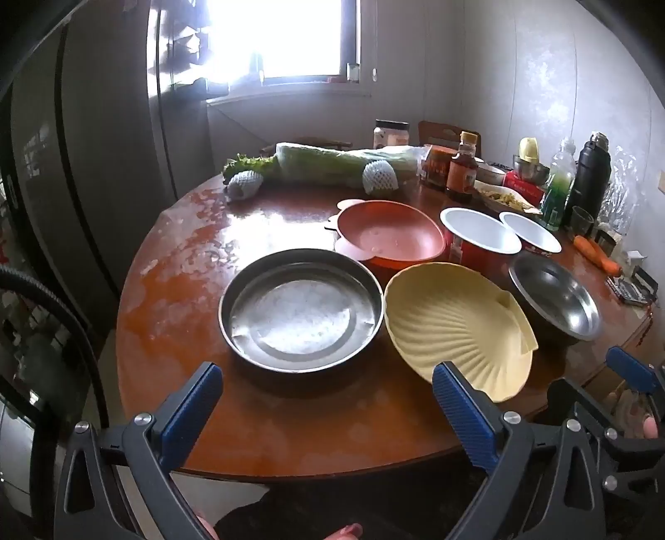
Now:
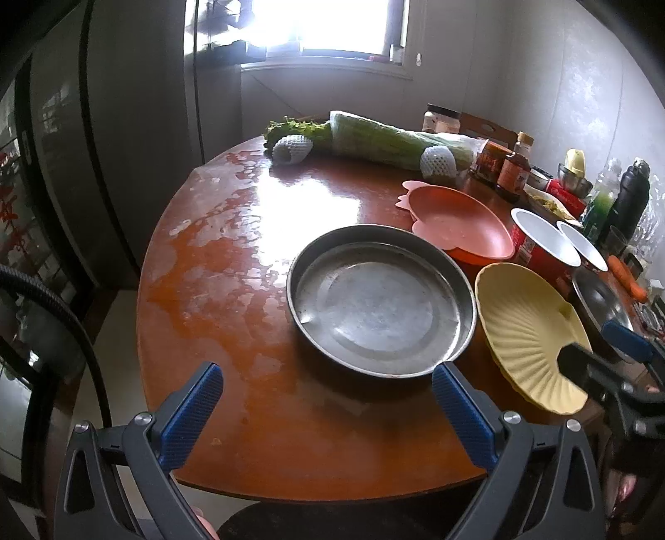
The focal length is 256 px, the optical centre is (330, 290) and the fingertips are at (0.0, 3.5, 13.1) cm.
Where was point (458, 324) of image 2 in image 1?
[372, 325]
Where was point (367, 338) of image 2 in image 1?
[287, 344]
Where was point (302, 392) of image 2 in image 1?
[233, 393]
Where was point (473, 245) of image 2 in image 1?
[403, 251]
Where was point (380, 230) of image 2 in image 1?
[303, 252]
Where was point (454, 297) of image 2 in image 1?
[372, 302]
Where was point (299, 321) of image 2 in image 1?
[228, 336]
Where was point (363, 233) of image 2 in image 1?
[288, 256]
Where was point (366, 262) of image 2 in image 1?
[293, 281]
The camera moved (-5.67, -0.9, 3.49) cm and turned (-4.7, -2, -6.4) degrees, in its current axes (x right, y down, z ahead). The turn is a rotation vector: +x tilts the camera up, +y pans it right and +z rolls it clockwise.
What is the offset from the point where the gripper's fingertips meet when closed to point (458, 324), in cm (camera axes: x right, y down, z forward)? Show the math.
Match in image 1: (372, 325)
Lens distortion: too large to triangulate
Depth by eye ≈ 17.6 cm
Right of the camera ≈ 9.7 cm
Down from the camera ≈ 2.6 cm
From the fingertips = (right, down, depth) - fingertips = (9.7, 2.6, 17.6) - (0.0, 3.5, 13.1) = (9.7, -0.9, 4.5) cm
Is that point where the fingertips would close? no
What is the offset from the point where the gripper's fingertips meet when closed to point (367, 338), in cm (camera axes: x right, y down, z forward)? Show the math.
Match in image 1: (287, 344)
Lens distortion: small
Without the rotation = (287, 344) rotated by (4.7, 2, 6.4) degrees = (292, 318)
Disparity in x = 292 - 367 = -75 px
Pixels from centre = 292 - 330 = -38 px
Depth = (focal length · move right - pixels from centre · move ahead) / disparity = (256 · (-5.67) - (-38) · 3.49) / (-75) = (-1451.52 - (-132.62)) / (-75) = -1318.9 / (-75) = 17.6 cm
Right of the camera = (x - centre x) · depth / focal length = (367 - 330) · 17.6 / 256 = 2.5 cm
Down from the camera = (y - centre y) · depth / focal length = (338 - 290) · 17.6 / 256 = 3.3 cm
From the fingertips = (right, down, depth) - fingertips = (2.5, 3.3, 17.6) - (0.0, 3.5, 13.1) = (2.5, -0.2, 4.5) cm
Is that point where the fingertips would close? no
